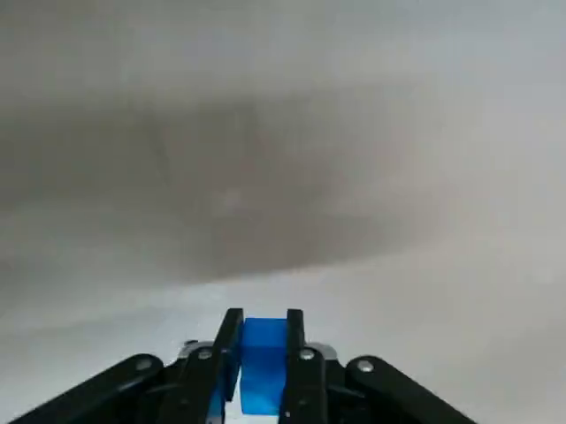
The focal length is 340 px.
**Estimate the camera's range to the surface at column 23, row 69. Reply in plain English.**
Looking through the camera, the surface at column 23, row 69 is about 0.164 m away.

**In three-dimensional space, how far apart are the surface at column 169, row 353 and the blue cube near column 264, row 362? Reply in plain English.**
distance from the surface at column 169, row 353 to the blue cube near column 264, row 362 is roughly 0.126 m

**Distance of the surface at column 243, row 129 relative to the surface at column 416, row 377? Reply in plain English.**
The real-world distance between the surface at column 416, row 377 and the surface at column 243, row 129 is approximately 0.223 m.

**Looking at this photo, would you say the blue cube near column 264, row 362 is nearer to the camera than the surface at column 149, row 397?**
no

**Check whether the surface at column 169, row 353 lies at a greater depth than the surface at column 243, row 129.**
yes

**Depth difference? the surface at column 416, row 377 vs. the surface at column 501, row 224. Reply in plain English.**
Along the optical axis, the surface at column 416, row 377 lies beyond the surface at column 501, row 224 by 0.038 m.

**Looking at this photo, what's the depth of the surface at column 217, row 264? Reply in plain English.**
In this image, the depth of the surface at column 217, row 264 is roughly 0.211 m.

